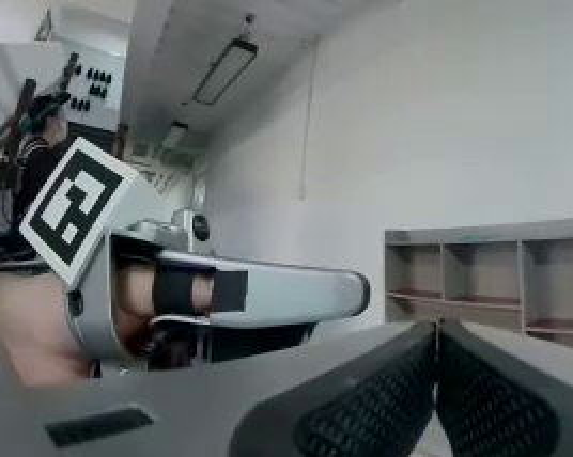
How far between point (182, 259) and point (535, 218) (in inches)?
42.76

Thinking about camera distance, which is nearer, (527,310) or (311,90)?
(527,310)

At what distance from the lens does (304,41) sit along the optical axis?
253.4cm

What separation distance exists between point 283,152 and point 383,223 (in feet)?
4.54

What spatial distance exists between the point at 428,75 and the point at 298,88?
148.9 centimetres

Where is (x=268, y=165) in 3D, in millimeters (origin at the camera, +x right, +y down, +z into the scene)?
(-172, -542, 2965)

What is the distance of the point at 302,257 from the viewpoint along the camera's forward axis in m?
2.30

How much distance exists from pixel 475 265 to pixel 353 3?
6.466 feet

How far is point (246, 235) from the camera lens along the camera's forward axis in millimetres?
3306

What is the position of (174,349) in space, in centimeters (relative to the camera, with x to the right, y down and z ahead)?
(-7.1, 7.3, 21.4)

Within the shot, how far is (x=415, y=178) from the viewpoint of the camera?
1.38 m

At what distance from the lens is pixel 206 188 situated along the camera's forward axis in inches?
200.28

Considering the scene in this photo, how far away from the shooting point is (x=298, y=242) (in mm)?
2365

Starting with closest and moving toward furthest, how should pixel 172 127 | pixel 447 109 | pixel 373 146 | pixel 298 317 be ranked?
pixel 298 317 < pixel 447 109 < pixel 373 146 < pixel 172 127

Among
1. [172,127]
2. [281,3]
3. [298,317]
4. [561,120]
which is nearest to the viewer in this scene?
[298,317]

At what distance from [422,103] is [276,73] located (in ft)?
6.95

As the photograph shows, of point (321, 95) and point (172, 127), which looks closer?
point (321, 95)

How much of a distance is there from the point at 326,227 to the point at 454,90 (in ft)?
3.76

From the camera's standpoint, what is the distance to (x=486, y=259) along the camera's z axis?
3.370ft

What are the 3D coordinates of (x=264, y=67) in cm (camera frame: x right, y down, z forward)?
(-30.3, -150.0, 302.9)

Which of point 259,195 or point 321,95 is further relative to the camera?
point 259,195

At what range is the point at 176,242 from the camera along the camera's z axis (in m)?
0.21

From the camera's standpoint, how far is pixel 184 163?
6.17 metres
